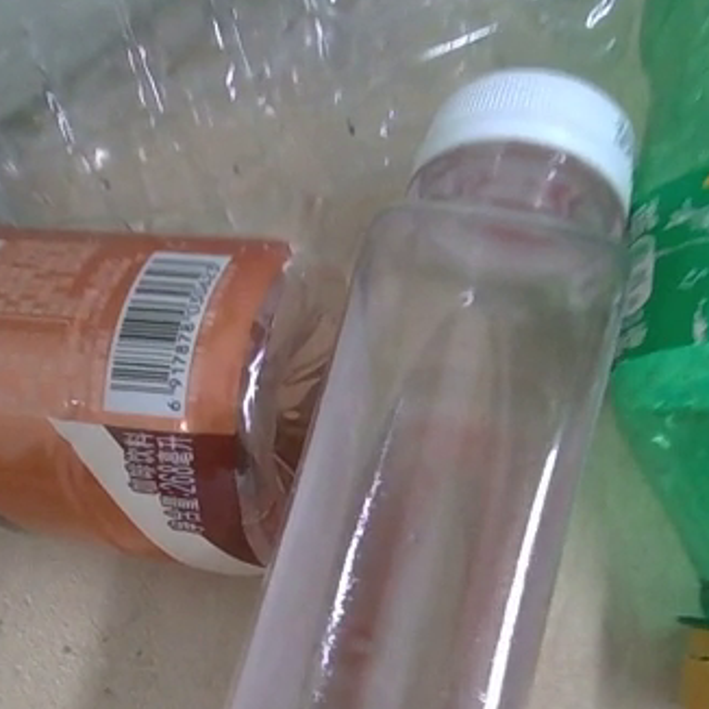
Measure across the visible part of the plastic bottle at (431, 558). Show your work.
True size ~ 3.8 cm
Endpoints: (290, 517), (548, 593)
Size in pixels = sqrt((548 - 290)**2 + (593 - 517)**2) = 269 px
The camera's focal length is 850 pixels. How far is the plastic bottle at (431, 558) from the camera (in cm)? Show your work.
Depth = focal length * true size / size in pixels = 850 * 3.8 / 269 = 12.0 cm
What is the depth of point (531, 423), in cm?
12.4
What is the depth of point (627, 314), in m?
0.15
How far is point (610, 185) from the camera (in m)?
0.14
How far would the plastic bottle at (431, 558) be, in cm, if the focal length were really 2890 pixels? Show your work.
Depth = focal length * true size / size in pixels = 2890 * 3.8 / 269 = 40.8 cm
